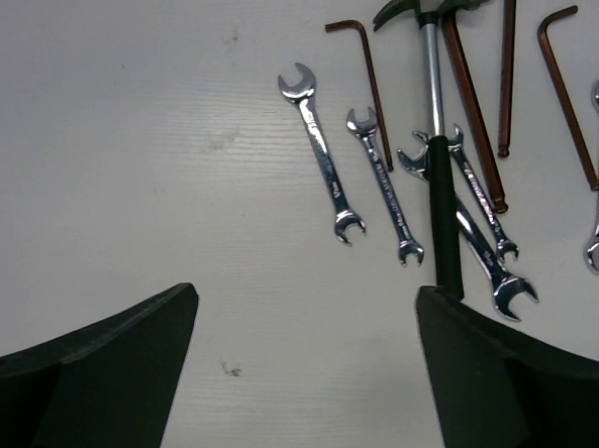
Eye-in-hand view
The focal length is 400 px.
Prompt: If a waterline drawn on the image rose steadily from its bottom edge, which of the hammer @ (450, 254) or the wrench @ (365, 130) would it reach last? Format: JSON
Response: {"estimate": "the wrench"}

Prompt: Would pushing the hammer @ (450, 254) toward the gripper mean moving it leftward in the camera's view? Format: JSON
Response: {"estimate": "yes"}

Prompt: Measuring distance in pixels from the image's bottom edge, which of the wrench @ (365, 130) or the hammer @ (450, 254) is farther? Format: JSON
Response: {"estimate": "the wrench"}

